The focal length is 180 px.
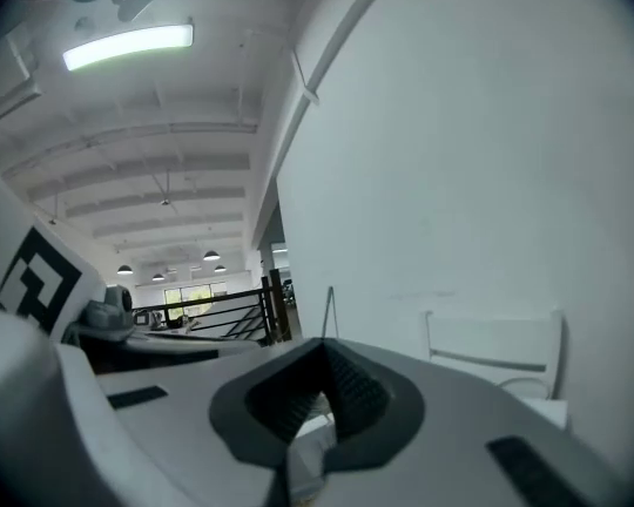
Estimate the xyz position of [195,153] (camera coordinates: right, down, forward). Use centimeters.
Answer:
(-239.6, -193.7, 281.8)

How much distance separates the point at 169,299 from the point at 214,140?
535.0cm

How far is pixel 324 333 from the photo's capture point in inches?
43.35

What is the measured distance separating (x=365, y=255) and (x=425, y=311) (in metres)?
0.311

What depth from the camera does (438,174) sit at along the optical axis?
1.242 ft

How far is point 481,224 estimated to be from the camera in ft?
0.992

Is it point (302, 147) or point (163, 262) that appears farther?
point (163, 262)

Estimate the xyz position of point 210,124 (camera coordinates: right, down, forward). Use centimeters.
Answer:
(-159.2, -188.2, 206.0)

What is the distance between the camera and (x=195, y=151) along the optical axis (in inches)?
109.34

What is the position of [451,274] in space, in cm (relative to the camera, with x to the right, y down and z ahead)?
(34.2, 5.5, 38.4)

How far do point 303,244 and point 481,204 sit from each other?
1.095 m

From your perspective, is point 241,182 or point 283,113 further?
point 241,182

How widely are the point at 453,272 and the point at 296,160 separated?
4.180 ft

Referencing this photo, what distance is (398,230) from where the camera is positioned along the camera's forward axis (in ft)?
1.728

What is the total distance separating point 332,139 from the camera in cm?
79.4

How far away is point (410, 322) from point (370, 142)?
0.647 m

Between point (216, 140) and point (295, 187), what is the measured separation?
2.622 metres

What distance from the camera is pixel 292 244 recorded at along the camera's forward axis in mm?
1505

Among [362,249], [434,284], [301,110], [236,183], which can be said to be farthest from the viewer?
[236,183]

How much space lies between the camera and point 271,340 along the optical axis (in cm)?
272.5

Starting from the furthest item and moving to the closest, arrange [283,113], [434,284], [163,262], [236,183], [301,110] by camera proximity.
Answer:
[163,262] > [236,183] > [283,113] > [301,110] > [434,284]

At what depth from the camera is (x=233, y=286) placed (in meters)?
5.020

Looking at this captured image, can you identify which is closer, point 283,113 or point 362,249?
point 362,249
